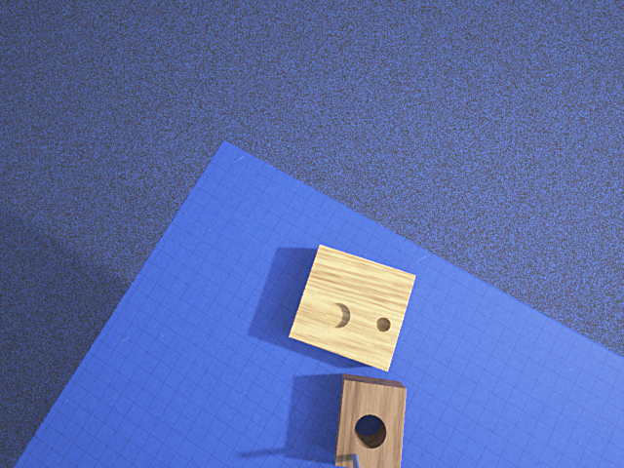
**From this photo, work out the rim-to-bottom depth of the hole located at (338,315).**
5 mm

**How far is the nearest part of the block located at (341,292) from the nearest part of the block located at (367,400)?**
12 mm

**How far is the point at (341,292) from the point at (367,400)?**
99 mm

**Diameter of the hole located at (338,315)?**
24 mm

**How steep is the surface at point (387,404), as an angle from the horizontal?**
0°

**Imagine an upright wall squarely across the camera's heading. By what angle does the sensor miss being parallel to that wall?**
79°

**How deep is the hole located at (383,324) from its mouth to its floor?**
8 mm

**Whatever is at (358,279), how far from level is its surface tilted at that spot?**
0°

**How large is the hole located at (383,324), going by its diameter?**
14 mm

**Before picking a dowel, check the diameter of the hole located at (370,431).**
29 mm

